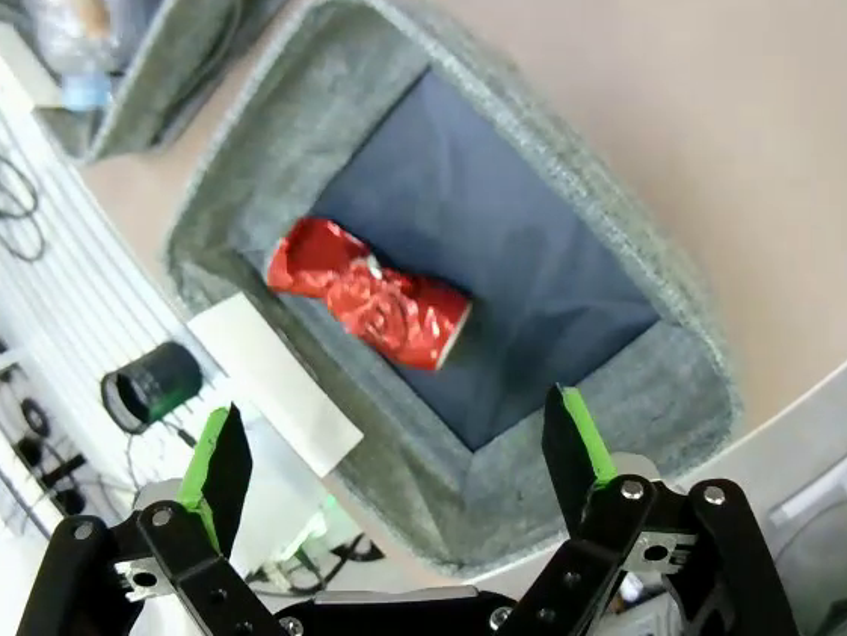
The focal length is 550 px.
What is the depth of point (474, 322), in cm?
34.4
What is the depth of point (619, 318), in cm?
31.0
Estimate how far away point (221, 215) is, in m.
0.348
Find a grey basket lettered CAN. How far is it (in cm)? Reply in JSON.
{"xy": [571, 169], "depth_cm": 20.6}
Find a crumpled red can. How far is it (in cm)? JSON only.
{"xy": [367, 295], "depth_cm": 33.1}
